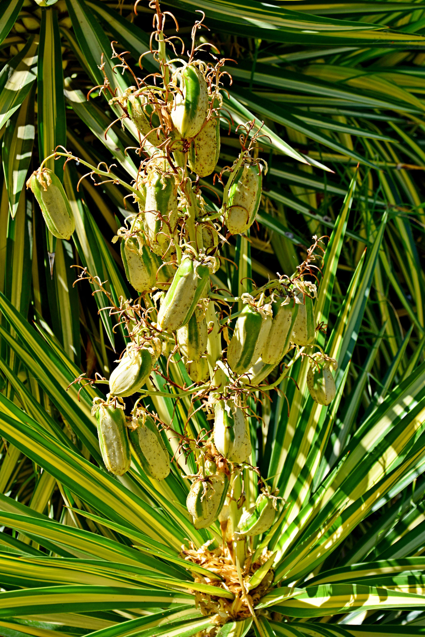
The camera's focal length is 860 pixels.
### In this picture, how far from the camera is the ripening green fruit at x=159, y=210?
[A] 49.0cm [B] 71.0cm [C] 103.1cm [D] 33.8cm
B

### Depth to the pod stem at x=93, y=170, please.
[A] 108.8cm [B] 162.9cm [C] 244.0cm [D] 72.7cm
D

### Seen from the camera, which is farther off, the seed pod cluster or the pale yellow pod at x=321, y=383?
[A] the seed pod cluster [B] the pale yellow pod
B

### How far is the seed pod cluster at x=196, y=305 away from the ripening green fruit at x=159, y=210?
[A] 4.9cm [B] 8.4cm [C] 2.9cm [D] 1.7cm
B

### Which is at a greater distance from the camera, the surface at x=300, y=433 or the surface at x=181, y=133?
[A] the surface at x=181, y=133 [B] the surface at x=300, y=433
B

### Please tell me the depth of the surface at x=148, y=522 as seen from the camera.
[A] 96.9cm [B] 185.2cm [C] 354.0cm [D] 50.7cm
A

